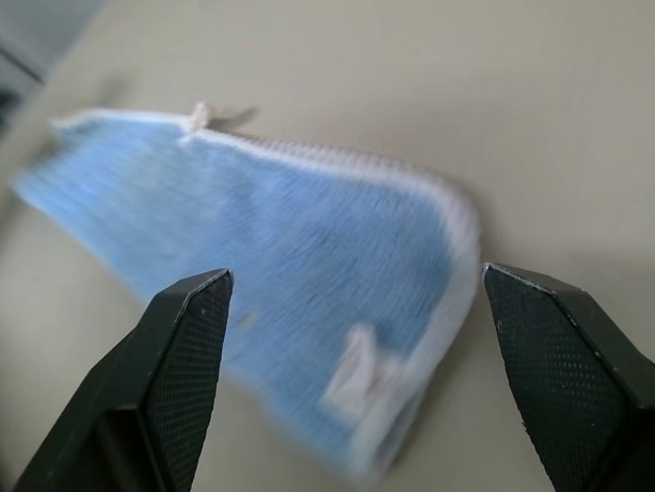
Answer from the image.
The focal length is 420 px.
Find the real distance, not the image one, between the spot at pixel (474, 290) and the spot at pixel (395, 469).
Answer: 59 mm
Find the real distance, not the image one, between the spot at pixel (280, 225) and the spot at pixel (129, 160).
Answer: 175 mm
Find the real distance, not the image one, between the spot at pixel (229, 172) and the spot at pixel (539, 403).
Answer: 201 mm
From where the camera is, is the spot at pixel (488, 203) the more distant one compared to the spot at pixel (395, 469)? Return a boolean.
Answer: True
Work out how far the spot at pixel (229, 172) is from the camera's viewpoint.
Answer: 240 mm
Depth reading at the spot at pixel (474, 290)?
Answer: 135 mm
